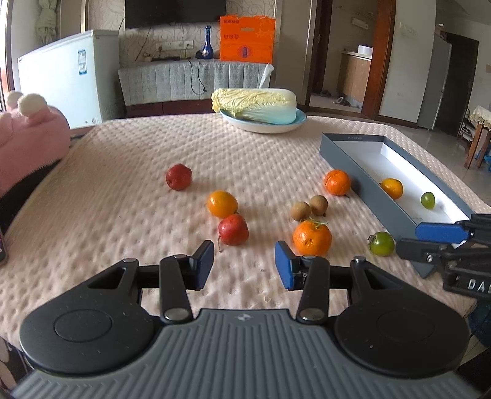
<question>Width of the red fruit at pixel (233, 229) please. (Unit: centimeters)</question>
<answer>Best guess: 3.0 cm.</answer>
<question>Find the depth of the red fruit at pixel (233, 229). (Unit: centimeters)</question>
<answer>Approximately 22.3 cm.</answer>
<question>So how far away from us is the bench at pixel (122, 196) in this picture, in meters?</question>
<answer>It's about 0.286 m away.</answer>
